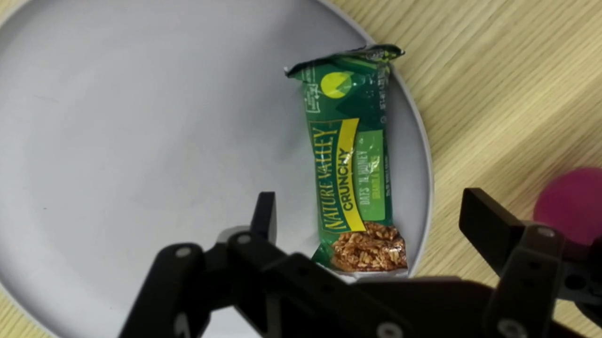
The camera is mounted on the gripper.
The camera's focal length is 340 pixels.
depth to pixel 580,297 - 111mm
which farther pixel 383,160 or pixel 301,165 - pixel 301,165
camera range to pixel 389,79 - 176mm
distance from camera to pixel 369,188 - 179mm
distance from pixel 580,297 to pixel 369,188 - 93mm
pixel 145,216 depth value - 210mm
